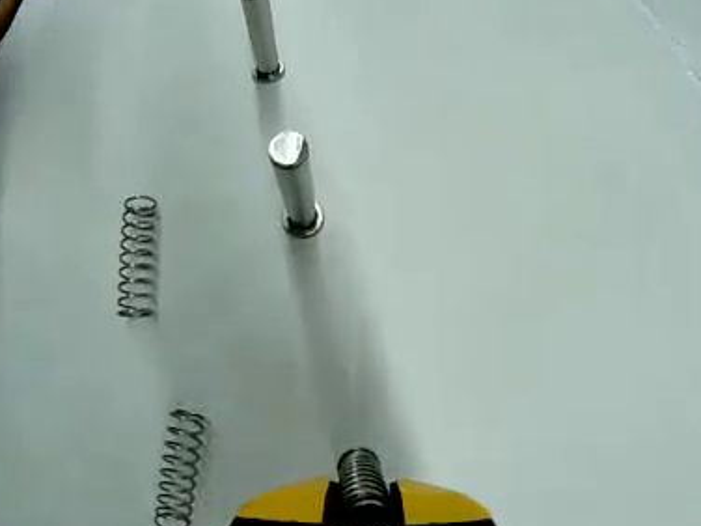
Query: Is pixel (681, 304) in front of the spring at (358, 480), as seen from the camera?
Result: no
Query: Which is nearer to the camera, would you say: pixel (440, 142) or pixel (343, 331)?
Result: pixel (343, 331)
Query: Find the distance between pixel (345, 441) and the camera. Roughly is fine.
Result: 141 mm
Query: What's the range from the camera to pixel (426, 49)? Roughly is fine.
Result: 191 mm
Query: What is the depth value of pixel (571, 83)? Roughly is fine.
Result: 194 mm
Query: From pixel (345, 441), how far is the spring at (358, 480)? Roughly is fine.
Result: 30 mm
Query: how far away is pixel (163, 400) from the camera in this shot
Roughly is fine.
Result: 142 mm
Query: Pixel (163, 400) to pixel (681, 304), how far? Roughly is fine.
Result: 265 mm
